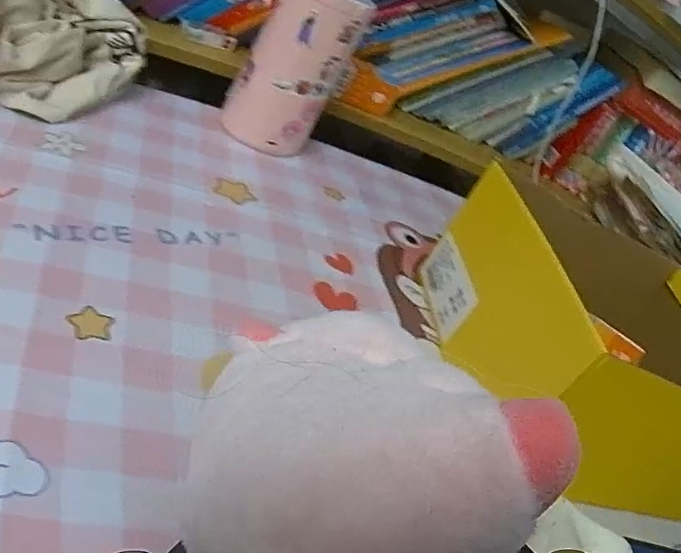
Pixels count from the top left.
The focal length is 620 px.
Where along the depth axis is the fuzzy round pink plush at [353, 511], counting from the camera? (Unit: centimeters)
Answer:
9.7 cm
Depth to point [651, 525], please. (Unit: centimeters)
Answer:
40.8 cm
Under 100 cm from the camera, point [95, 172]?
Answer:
yes
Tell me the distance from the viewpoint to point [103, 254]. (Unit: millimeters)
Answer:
359 mm
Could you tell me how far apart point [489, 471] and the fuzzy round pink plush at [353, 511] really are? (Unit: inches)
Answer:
0.9 in
